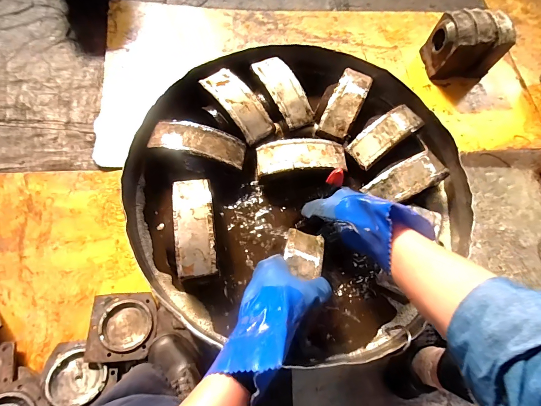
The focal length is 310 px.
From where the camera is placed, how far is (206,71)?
1.889 ft

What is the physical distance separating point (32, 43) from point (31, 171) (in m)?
0.540

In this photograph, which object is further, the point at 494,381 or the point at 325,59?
the point at 325,59

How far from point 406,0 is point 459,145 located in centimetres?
73.5

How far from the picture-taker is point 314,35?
116.5 cm

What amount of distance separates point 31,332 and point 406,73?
140.9cm

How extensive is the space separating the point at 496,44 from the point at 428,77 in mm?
207

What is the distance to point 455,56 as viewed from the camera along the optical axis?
102.5cm

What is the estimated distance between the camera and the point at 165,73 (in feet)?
3.615

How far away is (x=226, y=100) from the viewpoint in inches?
21.57

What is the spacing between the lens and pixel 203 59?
113.9 centimetres

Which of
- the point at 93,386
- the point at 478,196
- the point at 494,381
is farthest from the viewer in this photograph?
the point at 478,196

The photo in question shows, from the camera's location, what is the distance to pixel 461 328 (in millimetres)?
282

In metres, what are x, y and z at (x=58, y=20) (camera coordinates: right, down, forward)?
(-0.803, -0.691, 1.163)

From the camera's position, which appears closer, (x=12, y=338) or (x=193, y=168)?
(x=193, y=168)

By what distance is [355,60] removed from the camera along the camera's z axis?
0.612m

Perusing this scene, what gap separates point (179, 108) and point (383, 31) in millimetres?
1024

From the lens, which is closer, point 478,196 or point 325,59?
point 325,59

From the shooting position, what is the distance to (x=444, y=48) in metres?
1.029

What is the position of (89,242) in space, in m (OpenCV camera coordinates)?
(-0.513, 0.113, 0.869)

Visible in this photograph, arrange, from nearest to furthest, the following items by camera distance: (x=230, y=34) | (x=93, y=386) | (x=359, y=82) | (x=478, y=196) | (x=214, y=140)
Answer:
(x=214, y=140)
(x=359, y=82)
(x=93, y=386)
(x=478, y=196)
(x=230, y=34)

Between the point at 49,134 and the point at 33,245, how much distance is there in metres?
0.356

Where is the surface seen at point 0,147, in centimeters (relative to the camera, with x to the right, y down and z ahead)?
(-85.4, -17.4, 96.9)
